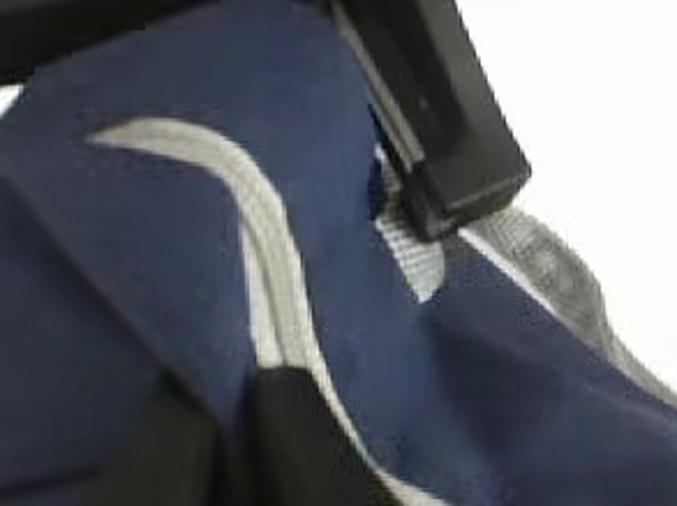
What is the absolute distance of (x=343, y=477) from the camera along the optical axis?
0.094 metres

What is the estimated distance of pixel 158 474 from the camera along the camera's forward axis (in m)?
0.092

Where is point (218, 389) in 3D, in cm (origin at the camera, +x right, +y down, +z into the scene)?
(-1.2, 1.3, 11.0)

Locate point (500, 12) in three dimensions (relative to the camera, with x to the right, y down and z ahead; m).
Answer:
(0.083, -0.125, 0.594)

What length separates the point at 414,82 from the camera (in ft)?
0.543

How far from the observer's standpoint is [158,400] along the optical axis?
4.17 inches

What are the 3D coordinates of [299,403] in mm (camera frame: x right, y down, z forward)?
(-4, 14, 109)

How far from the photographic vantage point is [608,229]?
1.924 ft

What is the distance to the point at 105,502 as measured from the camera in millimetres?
87

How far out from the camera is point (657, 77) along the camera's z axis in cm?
66.8

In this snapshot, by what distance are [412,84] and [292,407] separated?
0.072 metres

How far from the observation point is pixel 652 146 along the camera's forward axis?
63.9 cm

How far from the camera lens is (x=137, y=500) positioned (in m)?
0.088
